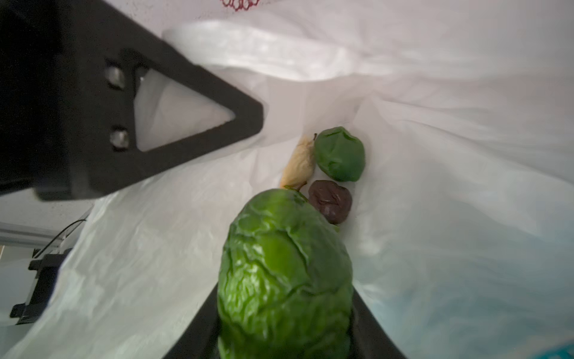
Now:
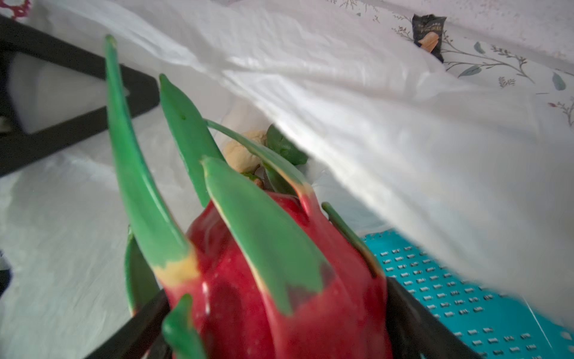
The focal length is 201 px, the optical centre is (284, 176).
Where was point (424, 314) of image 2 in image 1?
on the gripper
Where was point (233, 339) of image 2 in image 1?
moved
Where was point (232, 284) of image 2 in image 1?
out of view
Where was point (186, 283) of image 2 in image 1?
moved
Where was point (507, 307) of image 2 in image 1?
out of view
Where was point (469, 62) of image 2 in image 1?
out of view
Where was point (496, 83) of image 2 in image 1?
out of view
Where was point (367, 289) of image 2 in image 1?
moved
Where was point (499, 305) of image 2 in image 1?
out of view
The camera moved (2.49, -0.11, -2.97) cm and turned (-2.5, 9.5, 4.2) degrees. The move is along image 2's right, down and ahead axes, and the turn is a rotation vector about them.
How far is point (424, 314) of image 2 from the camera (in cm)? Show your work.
Match in image 1: it moves with the camera, so can't triangulate
Depth ~ 7.1 cm
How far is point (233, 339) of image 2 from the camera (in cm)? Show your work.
Match in image 1: it moved, so can't triangulate
Depth ~ 6.2 cm
